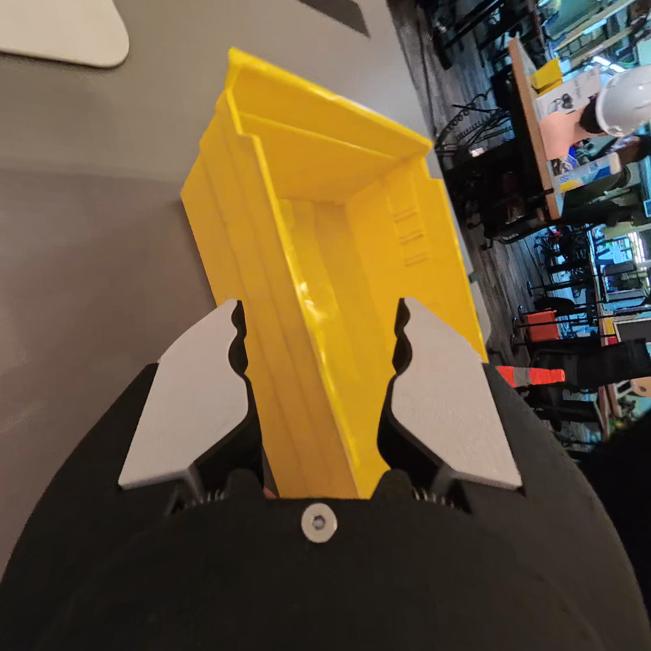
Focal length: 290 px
**Question:** Please report how much more distance separates the camera from the spot at pixel 376,83 than from the spot at pixel 357,199. Answer in cm.
**Answer:** 11.8cm

**Question:** Report the depth value at the spot at pixel 207,494. Answer in cm.
**Answer:** 6.6cm

**Question:** From where this photo was taken, how far away is the spot at pixel 346,363 in cm?
**Answer:** 29.1cm

**Question:** Tell me how far into the scene the spot at pixel 251,250 sits, measured from the camera. Answer in cm.
**Answer:** 15.0cm

**Question:** dist the spot at pixel 437,100 to the spot at pixel 207,494 in cm?
**Answer:** 372.8cm

